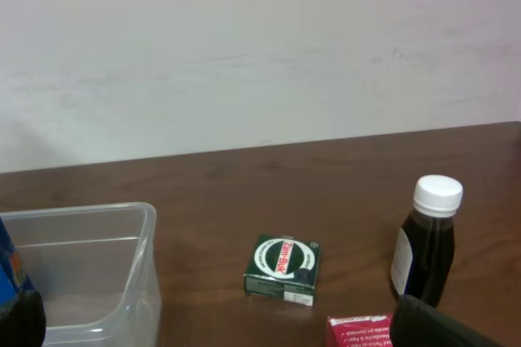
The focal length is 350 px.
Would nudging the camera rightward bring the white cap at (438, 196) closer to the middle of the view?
yes
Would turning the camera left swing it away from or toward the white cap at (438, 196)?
away from
